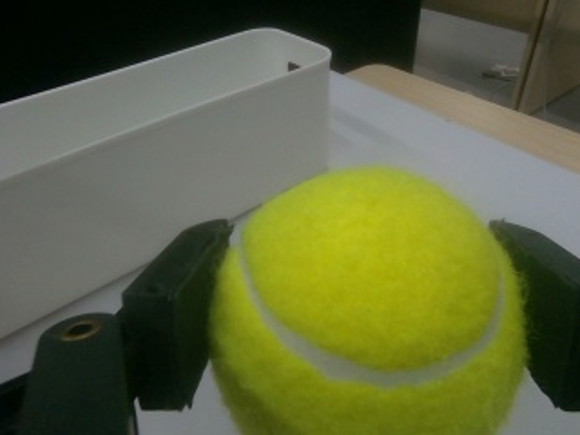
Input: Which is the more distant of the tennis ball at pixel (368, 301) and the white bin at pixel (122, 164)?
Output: The white bin is deeper.
